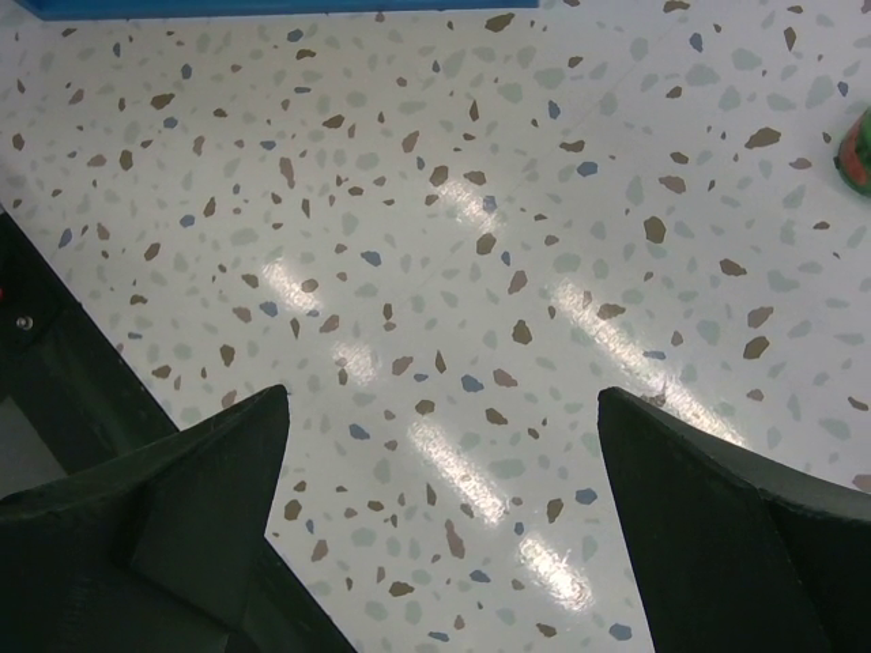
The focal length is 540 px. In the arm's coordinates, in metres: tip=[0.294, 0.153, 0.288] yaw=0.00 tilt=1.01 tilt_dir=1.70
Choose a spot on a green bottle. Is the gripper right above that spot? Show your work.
Green bottle: pixel (845, 159)
Going straight down, the gripper lands at: (517, 398)
Offset right in the picture: about 0.233 m
Offset up in the picture: about 0.166 m
Picture right, in the arm's axes = (cos(yaw), sin(yaw)) = (cos(0.00), sin(0.00)) = (1.000, 0.000)
Picture up, in the arm's axes = (-sin(yaw), cos(yaw)) = (0.000, 1.000)
Move = offset right * picture right + offset up * picture up = 0.233 * (1.000, 0.000) + 0.166 * (0.000, 1.000) = (0.233, 0.166) m
Target = tip + move = (0.294, 0.153) + (0.233, 0.166) = (0.527, 0.319) m
Distance to move = sqrt(0.233^2 + 0.166^2) = 0.286 m
Lined up (within 0.02 m)? 0.286 >= 0.02, so no
